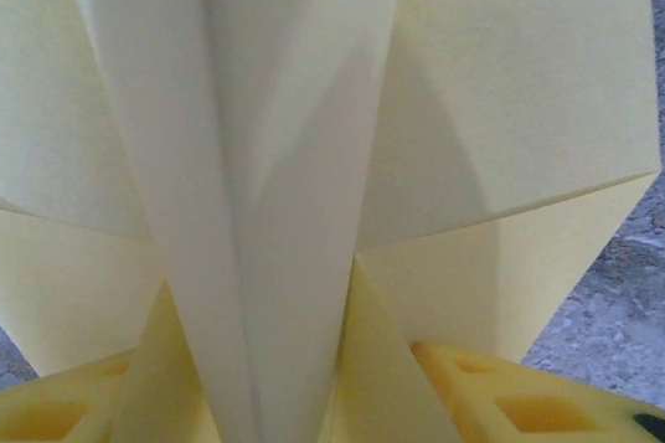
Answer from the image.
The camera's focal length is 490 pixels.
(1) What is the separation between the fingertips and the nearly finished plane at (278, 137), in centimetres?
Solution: 5.2 centimetres.
